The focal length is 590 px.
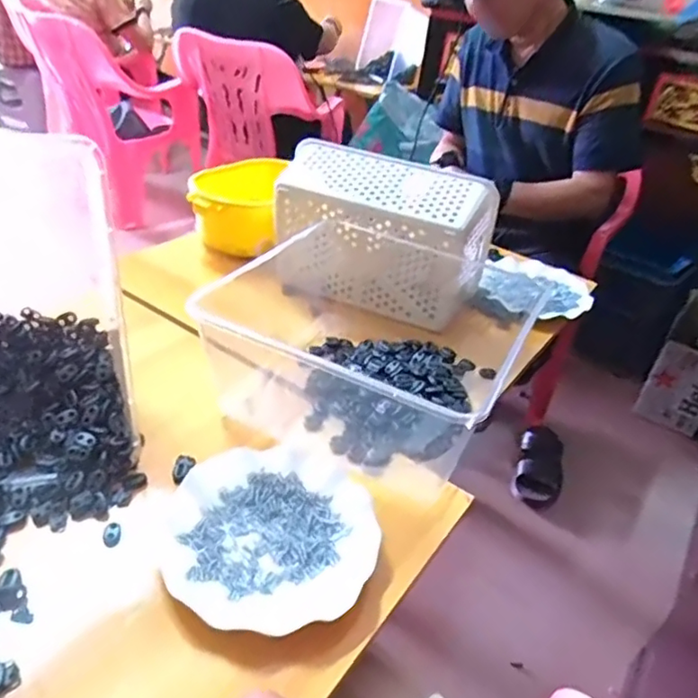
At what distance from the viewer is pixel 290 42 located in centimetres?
192.5

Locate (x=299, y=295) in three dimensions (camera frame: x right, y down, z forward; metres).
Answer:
(-0.074, -0.080, 0.881)

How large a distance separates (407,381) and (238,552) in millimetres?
297

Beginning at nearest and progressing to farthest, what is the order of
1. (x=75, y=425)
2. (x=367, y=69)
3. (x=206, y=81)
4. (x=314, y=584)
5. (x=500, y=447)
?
(x=314, y=584)
(x=75, y=425)
(x=500, y=447)
(x=206, y=81)
(x=367, y=69)

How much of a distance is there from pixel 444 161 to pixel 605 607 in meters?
0.99

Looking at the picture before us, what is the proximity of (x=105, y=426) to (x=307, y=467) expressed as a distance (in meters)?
0.20

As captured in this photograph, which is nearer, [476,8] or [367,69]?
[476,8]

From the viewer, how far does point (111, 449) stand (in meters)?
0.55

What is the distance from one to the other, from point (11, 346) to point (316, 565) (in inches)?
14.82

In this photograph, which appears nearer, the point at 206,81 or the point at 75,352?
the point at 75,352

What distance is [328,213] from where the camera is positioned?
2.592ft

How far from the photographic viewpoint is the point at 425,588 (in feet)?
3.56

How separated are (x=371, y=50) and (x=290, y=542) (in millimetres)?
2616

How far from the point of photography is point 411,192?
78.4 cm

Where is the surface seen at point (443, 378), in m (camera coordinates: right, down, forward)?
(0.117, 0.036, 0.723)

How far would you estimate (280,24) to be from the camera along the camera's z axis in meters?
1.89

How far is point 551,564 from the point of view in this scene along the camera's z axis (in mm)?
1166

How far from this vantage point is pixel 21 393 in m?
0.58

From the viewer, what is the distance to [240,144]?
1.99 meters

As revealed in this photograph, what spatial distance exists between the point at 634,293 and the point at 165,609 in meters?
1.60

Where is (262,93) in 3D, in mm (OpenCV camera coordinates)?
(-269, -794, 1824)

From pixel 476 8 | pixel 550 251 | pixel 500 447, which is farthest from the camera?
pixel 500 447

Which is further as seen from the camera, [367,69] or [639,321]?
[367,69]
